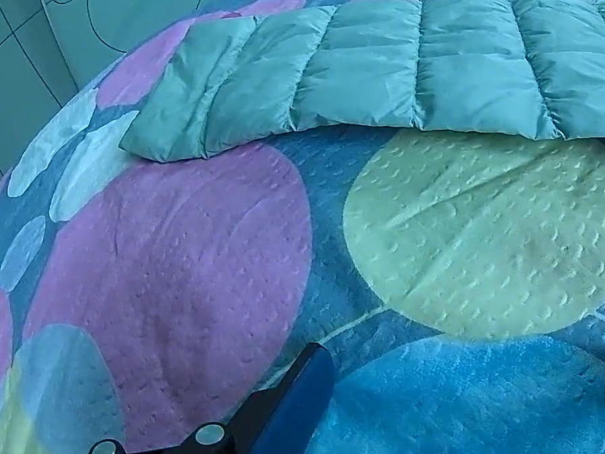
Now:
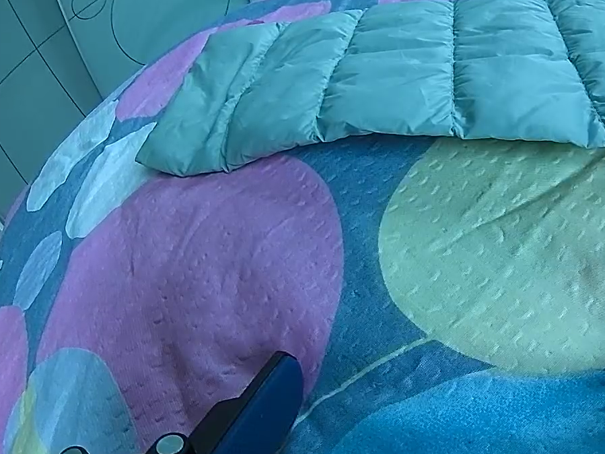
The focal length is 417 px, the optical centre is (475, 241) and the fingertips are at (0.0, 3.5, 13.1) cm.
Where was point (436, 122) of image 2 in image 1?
[398, 114]
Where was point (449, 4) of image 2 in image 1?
[418, 3]
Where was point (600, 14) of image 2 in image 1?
[559, 16]
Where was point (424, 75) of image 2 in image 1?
[389, 70]
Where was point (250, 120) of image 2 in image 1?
[228, 110]
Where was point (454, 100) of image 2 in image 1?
[416, 94]
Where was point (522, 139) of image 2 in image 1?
[475, 130]
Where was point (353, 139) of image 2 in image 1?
[323, 129]
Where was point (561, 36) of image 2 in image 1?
[521, 36]
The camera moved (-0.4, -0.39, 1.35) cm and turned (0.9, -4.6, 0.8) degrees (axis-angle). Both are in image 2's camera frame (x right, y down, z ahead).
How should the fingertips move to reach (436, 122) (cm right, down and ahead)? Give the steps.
In image 1: (398, 114)
Lens distortion: small
Corrected for the turn = (398, 114) rotated by (-0.9, 4.6, -0.8) degrees = (431, 123)
Disparity in x = 431 - 436 = -5 px, too small to triangulate
Depth: about 13.9 cm
Right of the camera = (x - centre x) * depth / focal length = (436 - 475) * 13.9 / 417 = -1.3 cm
Down from the camera = (y - centre y) * depth / focal length = (122 - 241) * 13.9 / 417 = -4.0 cm
From the fingertips = (right, down, depth) - fingertips = (-1.3, -4.0, 13.9) - (0.0, 3.5, 13.1) = (-1.3, -7.5, 0.8) cm
Would the fingertips close on that exact spot? no
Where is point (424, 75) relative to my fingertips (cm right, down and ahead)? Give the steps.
In image 1: (389, 70)
Lens distortion: too large to triangulate
Depth: about 15.9 cm
Right of the camera: about -2.1 cm
Down from the camera: about -6.8 cm
From the fingertips = (right, down, depth) - fingertips = (-2.1, -6.8, 15.9) - (0.0, 3.5, 13.1) = (-2.1, -10.3, 2.8) cm
Would the fingertips close on that exact spot? no
